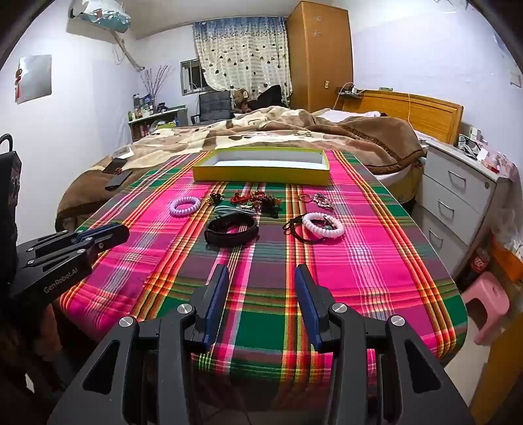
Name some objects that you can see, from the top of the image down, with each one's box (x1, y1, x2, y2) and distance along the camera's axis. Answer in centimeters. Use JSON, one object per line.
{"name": "brown blanket", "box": [55, 107, 423, 231], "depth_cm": 78.3}
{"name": "black smartphone", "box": [102, 158, 127, 174], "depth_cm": 76.1}
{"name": "black smartphone", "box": [105, 170, 132, 191], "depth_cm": 63.6}
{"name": "white beaded bracelet", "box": [169, 196, 200, 216], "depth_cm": 29.9}
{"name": "white beaded bracelet", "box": [302, 212, 345, 238], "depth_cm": 23.5}
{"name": "black wristband", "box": [204, 212, 259, 247], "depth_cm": 23.1}
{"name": "black cord bracelet", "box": [282, 214, 326, 244], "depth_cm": 25.7}

